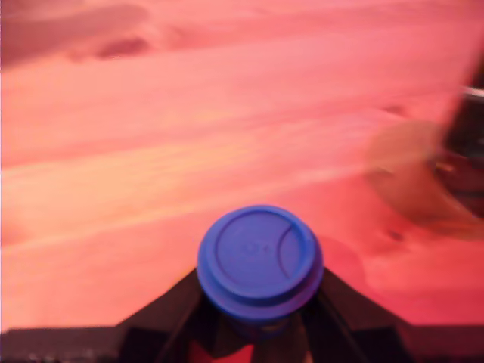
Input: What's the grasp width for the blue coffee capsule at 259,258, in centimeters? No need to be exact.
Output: Around 3 cm, I'd say.
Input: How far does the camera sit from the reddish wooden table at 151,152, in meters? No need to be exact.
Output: Roughly 0.18 m from the viewpoint.
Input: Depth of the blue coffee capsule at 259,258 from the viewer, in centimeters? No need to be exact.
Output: Maybe 9 cm.
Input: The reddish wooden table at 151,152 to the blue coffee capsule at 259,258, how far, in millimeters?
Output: It comes to 106 mm.
